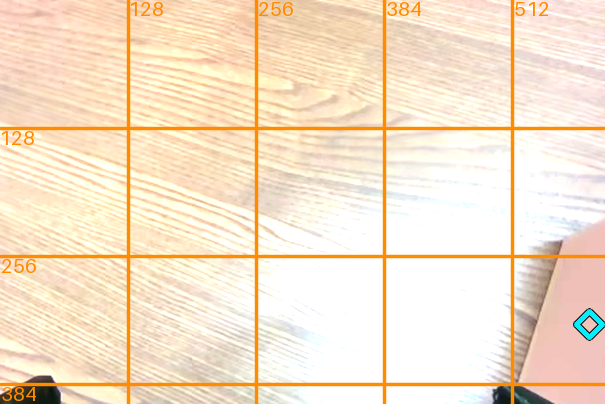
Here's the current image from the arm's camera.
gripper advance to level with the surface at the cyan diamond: 12.9 cm
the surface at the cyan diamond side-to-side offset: right by 17.4 cm
